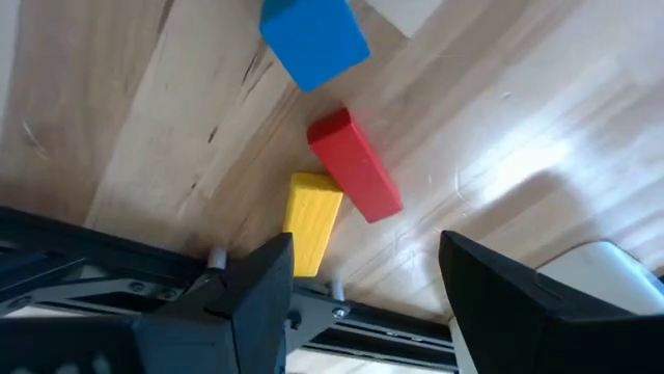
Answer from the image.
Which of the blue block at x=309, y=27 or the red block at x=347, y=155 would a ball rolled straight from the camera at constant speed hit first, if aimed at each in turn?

the blue block

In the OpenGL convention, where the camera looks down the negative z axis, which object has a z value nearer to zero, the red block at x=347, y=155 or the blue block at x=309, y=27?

the blue block

